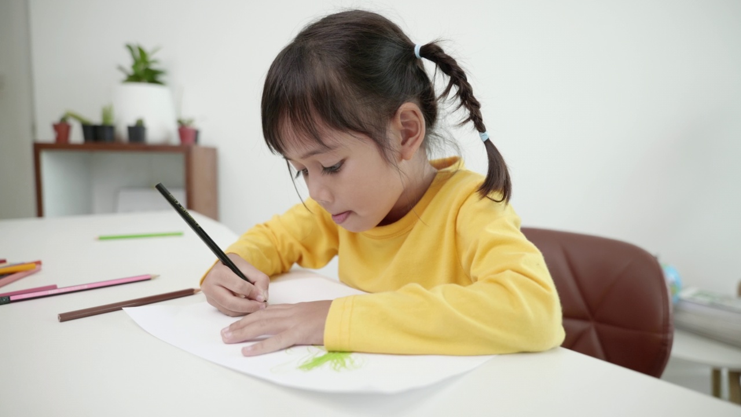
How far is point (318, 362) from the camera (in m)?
0.406
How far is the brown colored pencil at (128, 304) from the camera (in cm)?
56.1
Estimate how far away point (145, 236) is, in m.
0.991
